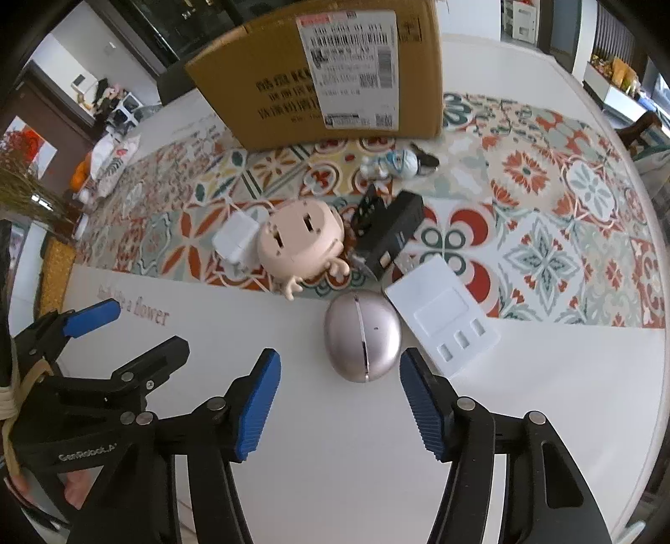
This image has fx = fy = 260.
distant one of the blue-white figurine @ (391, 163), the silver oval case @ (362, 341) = the blue-white figurine
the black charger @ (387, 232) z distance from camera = 168 millimeters
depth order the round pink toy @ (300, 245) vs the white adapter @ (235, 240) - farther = the white adapter
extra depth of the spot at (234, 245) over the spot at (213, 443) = 144 millimeters
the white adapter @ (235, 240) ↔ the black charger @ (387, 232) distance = 125 millimeters
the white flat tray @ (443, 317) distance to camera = 153 millimeters
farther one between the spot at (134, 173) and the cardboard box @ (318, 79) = the spot at (134, 173)
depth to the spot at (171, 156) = 360 millimeters
